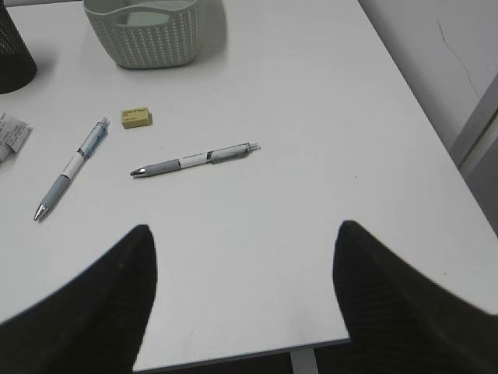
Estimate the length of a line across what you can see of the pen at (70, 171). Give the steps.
Physical size ≈ 14.7 cm
Edge pixels: (34, 220), (108, 120)
Size in the image = sqrt((108 - 34)^2 + (220 - 120)^2) = 124 px
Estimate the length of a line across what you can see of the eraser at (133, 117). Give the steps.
Physical size ≈ 3.5 cm
Edge pixels: (121, 120), (150, 115)
Size in the image = sqrt((150 - 121)^2 + (120 - 115)^2) = 29 px
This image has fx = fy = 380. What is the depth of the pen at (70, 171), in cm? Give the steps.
Depth = focal length * physical size / size in the image = 380 * 14.7 / 124 = 45.0 cm
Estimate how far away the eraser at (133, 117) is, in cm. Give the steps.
Depth = focal length * physical size / size in the image = 380 * 3.5 / 29 = 45.9 cm
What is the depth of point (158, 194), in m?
0.41
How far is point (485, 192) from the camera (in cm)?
42.5
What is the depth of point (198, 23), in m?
0.50
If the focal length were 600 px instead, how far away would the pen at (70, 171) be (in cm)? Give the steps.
Depth = focal length * physical size / size in the image = 600 * 14.7 / 124 = 71.1 cm
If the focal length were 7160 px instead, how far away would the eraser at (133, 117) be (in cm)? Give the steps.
Depth = focal length * physical size / size in the image = 7160 * 3.5 / 29 = 864.1 cm
